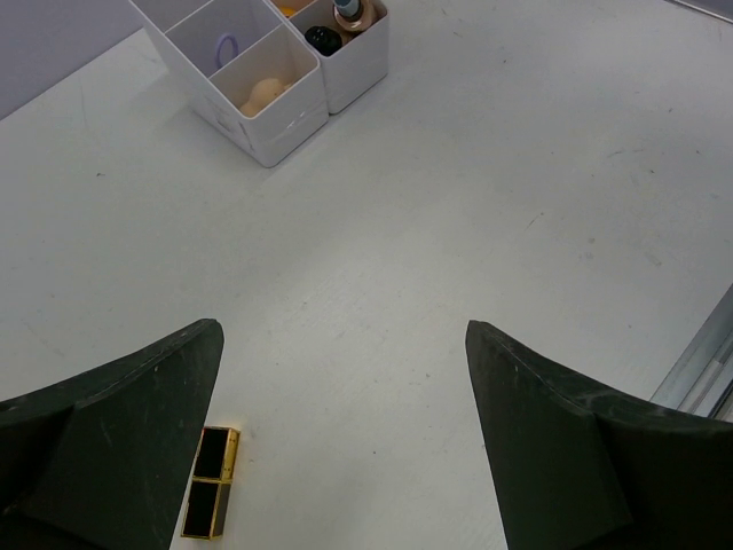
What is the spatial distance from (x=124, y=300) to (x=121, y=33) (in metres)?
0.380

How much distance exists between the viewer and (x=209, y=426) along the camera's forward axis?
33.6cm

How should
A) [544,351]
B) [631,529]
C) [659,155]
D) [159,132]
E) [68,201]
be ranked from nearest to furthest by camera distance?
[631,529]
[544,351]
[659,155]
[68,201]
[159,132]

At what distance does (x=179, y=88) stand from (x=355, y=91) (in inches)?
8.35

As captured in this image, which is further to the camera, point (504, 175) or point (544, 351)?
point (504, 175)

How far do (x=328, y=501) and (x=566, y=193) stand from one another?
0.338m

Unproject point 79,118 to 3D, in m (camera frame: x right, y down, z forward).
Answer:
(-0.323, -0.187, 0.517)

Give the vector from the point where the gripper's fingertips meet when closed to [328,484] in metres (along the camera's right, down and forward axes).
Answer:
(-0.017, 0.134, 0.181)

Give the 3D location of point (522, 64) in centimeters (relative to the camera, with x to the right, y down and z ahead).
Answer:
(18.2, -23.6, 49.1)

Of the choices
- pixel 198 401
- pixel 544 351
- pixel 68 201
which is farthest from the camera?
pixel 68 201

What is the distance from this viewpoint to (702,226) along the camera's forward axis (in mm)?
391

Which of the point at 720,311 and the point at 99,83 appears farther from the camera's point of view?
the point at 99,83

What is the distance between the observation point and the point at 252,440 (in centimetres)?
34.8

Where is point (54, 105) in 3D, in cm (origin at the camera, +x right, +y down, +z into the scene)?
(-36.1, -20.6, 52.9)

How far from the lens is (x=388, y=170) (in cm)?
44.7

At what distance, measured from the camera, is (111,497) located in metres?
0.085

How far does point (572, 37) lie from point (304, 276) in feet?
1.343

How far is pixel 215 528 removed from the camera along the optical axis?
0.310m

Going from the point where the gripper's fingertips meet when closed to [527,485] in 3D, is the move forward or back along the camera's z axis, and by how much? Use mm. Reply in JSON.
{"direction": "back", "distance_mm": 54}

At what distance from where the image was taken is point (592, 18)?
51.2cm

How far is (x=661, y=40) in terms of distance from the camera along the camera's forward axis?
0.489 metres

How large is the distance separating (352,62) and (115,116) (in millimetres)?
284

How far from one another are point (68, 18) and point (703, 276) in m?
0.710

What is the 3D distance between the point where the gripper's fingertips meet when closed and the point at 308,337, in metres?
0.236

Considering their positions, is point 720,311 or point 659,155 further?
point 659,155

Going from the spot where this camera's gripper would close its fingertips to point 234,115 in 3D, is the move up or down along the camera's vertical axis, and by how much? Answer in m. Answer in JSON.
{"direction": "up", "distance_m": 0.164}

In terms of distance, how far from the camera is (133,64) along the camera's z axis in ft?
1.799
